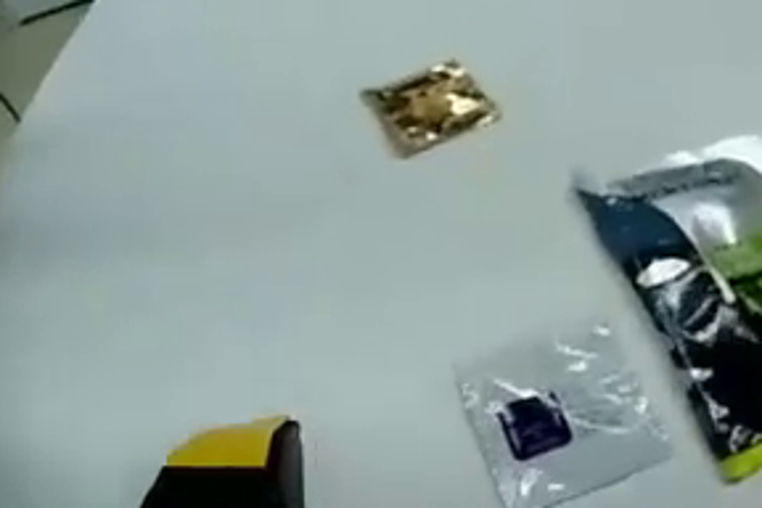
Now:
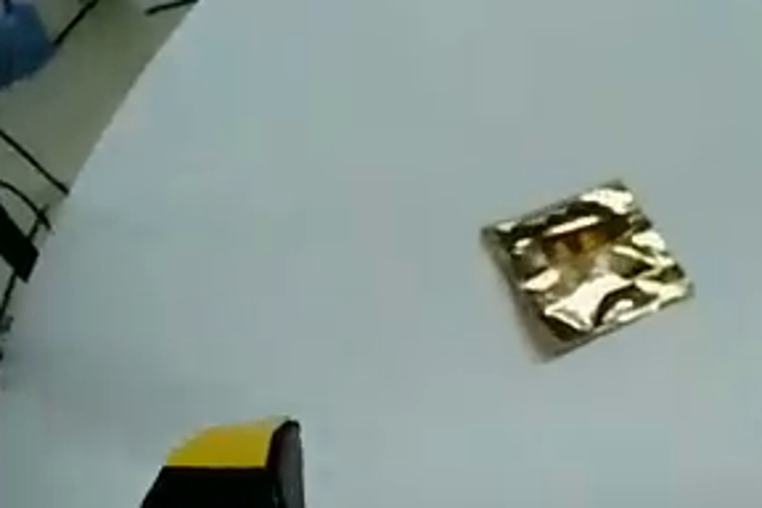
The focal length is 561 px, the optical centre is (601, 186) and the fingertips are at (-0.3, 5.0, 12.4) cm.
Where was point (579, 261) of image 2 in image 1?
[428, 103]
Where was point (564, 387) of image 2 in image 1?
[416, 175]
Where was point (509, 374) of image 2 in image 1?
[376, 169]
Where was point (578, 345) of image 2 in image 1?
[426, 148]
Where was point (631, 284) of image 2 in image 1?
[462, 114]
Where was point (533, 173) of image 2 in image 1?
[394, 59]
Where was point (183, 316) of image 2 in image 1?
[136, 172]
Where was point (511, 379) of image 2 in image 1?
[378, 173]
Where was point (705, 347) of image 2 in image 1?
[511, 148]
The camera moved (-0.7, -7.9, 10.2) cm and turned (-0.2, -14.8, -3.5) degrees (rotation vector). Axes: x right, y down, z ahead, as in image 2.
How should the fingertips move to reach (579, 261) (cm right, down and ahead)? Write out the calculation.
In image 1: (428, 103)
Lens distortion: small
Without the rotation = (428, 103) rotated by (0.2, 14.8, 3.5) degrees = (583, 99)
Disparity in y = 99 − 261 = -162 px
Pixels from centre = 99 − 186 = -87 px
Depth = (focal length × move down − pixels from centre × move ahead) / disparity = (561 × (-7.9) − (-87) × 10.2) / (-162) = (-4431.9 − (-887.4)) / (-162) = -3544.5 / (-162) = 21.9 cm
Right of the camera = (x − centre x) × depth / focal length = (579 − 601) × 21.9 / 561 = -0.9 cm
Down from the camera = (y − centre y) × depth / focal length = (261 − 186) × 21.9 / 561 = 2.9 cm
From the fingertips = (right, down, depth) − fingertips = (-0.9, 2.9, 21.9) − (-0.3, 5.0, 12.4) = (-0.6, -2.1, 9.5) cm
Is that point where the fingertips would close? no
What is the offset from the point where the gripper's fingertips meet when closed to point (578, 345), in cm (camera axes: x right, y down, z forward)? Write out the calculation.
In image 1: (426, 148)
Lens distortion: small
Without the rotation = (426, 148) rotated by (0.2, 14.8, 3.5) degrees = (579, 142)
Disparity in y = 142 − 345 = -203 px
Pixels from centre = 142 − 186 = -44 px
Depth = (focal length × move down − pixels from centre × move ahead) / disparity = (561 × (-7.9) − (-44) × 10.2) / (-203) = (-4431.9 − (-448.8)) / (-203) = -3983.1 / (-203) = 19.6 cm
Right of the camera ≈ -0.9 cm
Down from the camera ≈ 5.7 cm
From the fingertips = (right, down, depth) − fingertips = (-0.9, 5.7, 19.6) − (-0.3, 5.0, 12.4) = (-0.6, 0.7, 7.2) cm
Is that point where the fingertips would close? no
